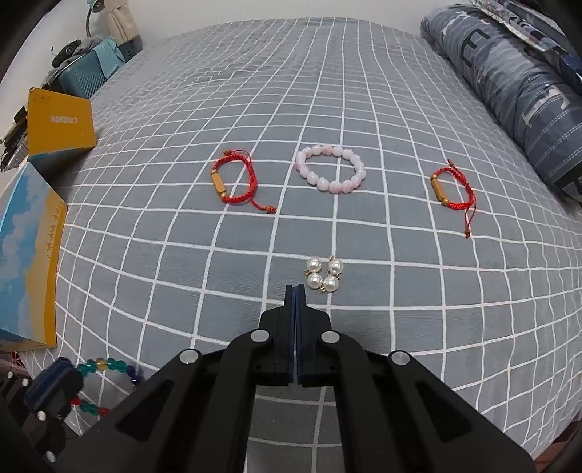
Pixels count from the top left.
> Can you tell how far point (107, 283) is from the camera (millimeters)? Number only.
164
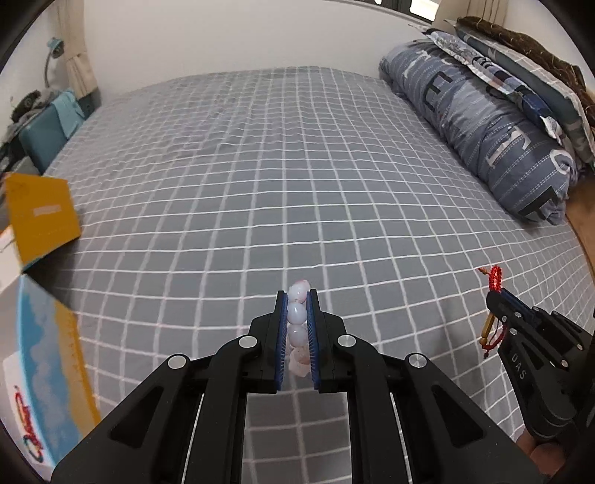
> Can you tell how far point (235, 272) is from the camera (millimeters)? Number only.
278
